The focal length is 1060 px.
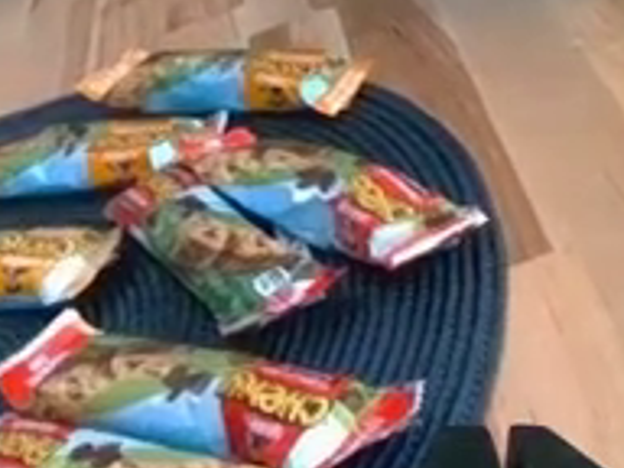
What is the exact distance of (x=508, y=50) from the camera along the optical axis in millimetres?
426

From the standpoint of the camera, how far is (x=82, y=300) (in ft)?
1.246

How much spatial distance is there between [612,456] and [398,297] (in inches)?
3.59

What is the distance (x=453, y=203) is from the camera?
1.164ft

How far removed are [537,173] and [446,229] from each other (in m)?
0.049

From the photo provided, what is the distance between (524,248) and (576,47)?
11.8 centimetres

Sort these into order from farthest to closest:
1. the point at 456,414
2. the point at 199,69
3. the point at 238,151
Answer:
the point at 199,69 > the point at 238,151 > the point at 456,414

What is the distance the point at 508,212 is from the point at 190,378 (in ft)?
0.391

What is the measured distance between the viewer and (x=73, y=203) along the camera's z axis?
443 mm

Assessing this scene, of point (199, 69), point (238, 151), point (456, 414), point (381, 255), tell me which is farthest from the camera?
point (199, 69)

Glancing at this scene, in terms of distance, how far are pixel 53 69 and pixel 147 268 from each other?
0.227 m

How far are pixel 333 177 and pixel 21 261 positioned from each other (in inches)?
4.81

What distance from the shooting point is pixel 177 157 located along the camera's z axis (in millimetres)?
411

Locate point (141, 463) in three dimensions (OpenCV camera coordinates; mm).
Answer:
(-45, 61, 282)

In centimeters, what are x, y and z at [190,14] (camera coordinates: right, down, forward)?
(-6.3, -11.5, 56.5)

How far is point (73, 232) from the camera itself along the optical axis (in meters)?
0.398

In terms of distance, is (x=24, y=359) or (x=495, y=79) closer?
(x=24, y=359)

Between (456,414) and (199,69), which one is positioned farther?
(199,69)

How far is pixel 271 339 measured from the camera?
0.327m

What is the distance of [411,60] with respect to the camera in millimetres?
446

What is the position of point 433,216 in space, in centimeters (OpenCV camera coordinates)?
(3.9, -0.5, 33.0)

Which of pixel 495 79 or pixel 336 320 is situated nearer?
pixel 336 320

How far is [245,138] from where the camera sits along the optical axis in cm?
40.4
